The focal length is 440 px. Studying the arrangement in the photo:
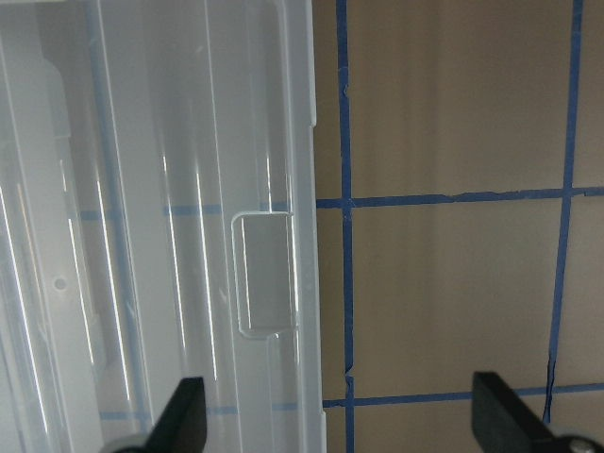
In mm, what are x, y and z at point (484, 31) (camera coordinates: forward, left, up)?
(433, -176, 191)

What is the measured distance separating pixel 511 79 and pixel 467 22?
0.242ft

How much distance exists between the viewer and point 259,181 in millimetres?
458

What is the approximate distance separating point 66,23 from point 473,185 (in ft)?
1.44

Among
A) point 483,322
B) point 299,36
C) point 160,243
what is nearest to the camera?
point 299,36

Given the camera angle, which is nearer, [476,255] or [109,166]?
[109,166]

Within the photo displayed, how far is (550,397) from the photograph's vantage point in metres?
0.53

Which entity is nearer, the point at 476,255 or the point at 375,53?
the point at 375,53

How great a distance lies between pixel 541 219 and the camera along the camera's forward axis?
47.8 centimetres

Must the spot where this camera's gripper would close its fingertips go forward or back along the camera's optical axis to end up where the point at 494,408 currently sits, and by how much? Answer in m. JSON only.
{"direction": "back", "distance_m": 0.032}

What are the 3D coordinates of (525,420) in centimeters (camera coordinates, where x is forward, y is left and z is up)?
(11.4, -5.7, -5.2)

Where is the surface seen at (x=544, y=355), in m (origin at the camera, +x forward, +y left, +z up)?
(0.514, -0.279, -0.156)

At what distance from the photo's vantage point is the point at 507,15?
430mm

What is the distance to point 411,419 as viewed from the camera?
0.53 meters

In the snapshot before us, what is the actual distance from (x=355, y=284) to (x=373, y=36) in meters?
0.26

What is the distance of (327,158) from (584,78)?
27.7cm

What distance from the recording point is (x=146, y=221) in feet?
1.52

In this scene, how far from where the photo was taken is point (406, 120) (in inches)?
17.69

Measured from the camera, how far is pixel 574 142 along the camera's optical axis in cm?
46.0

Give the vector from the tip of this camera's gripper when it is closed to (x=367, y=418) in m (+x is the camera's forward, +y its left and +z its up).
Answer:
(0.365, -0.061, -0.175)

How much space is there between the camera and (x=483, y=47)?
0.44 m

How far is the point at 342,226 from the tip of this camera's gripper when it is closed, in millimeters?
318

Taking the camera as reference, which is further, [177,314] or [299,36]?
[177,314]

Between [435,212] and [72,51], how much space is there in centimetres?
40.2

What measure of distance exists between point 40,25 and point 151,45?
10.6 centimetres

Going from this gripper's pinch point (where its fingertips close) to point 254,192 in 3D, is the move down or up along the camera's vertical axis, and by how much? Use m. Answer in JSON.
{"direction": "up", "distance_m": 0.092}

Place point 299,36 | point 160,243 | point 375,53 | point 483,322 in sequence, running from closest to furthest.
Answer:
point 299,36, point 375,53, point 160,243, point 483,322
